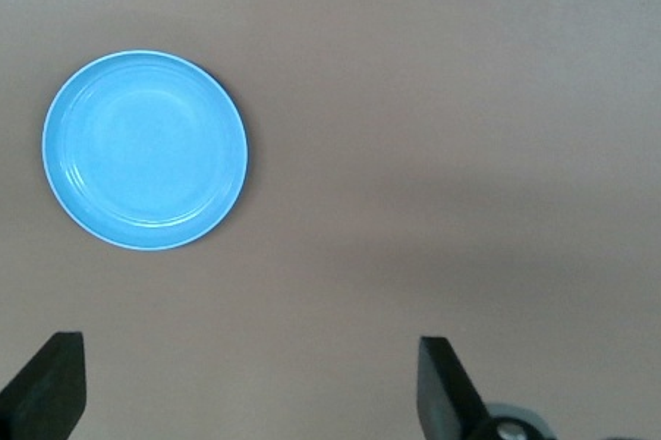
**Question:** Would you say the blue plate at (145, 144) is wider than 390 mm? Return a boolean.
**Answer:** false

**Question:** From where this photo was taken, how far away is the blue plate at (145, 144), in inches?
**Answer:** 22.2 in

